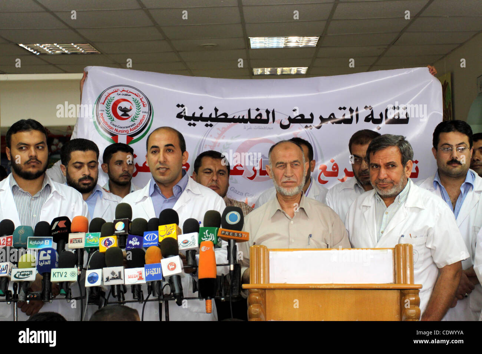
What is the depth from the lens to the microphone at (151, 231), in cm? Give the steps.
Edge pixels: (151, 218), (150, 246)
Real span across the line of sight ≈ 13.8 cm
Span in pixels = √((151 - 150)² + (246 - 218)²) = 28 px
Focal length ≈ 460 px
Depth = focal length × real span / span in pixels = 460 × 13.8 / 28 = 226.7 cm
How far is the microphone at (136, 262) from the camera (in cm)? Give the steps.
Edge pixels: (135, 248), (135, 299)
Real span across the line of sight ≈ 24.6 cm
Span in pixels = 299 - 248 = 51 px
Depth = focal length × real span / span in pixels = 460 × 24.6 / 51 = 221.9 cm
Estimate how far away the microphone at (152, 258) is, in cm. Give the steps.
Edge pixels: (153, 246), (153, 296)
Real span across the line of sight ≈ 23.2 cm
Span in pixels = 296 - 246 = 50 px
Depth = focal length × real span / span in pixels = 460 × 23.2 / 50 = 213.4 cm
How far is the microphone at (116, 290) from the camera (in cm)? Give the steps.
Edge pixels: (114, 246), (117, 301)
Real span across the line of sight ≈ 25.3 cm
Span in pixels = √((117 - 114)² + (301 - 246)²) = 55 px
Depth = focal length × real span / span in pixels = 460 × 25.3 / 55 = 211.6 cm
